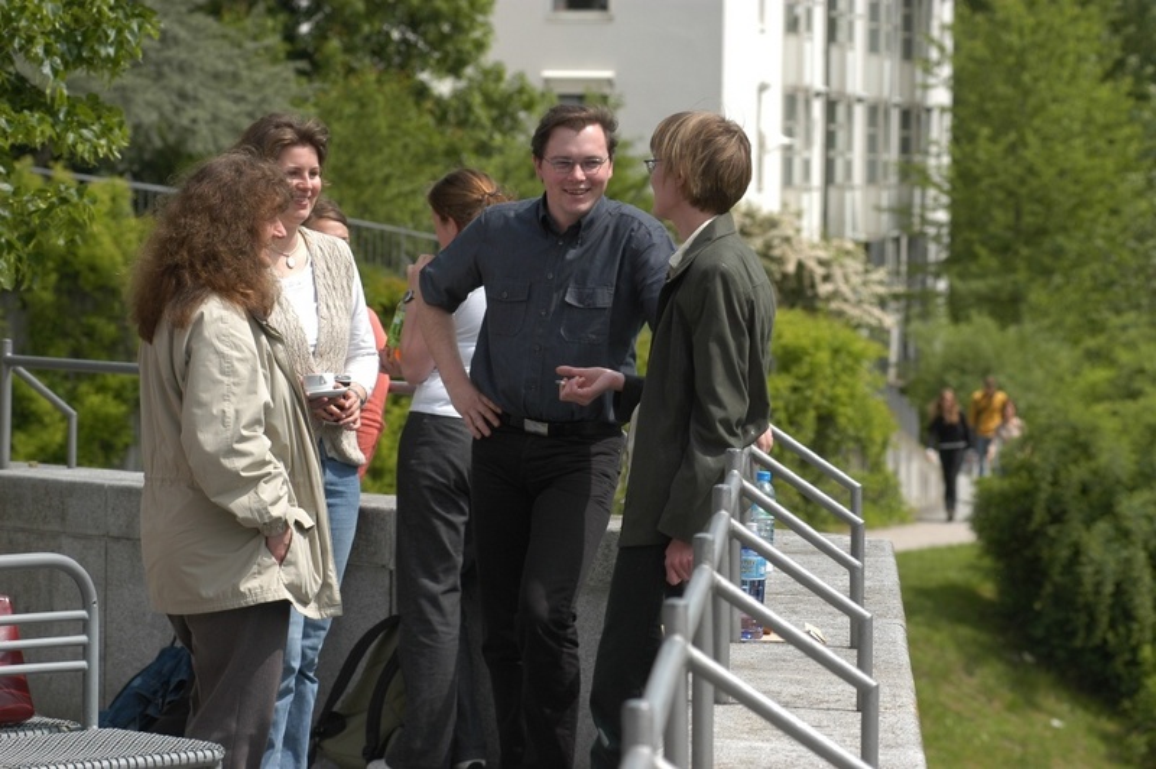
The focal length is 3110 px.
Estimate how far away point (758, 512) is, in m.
9.77
